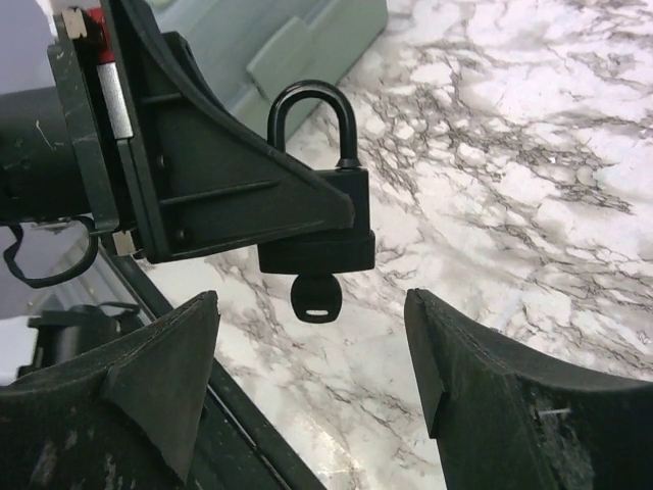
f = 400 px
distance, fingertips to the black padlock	5 centimeters
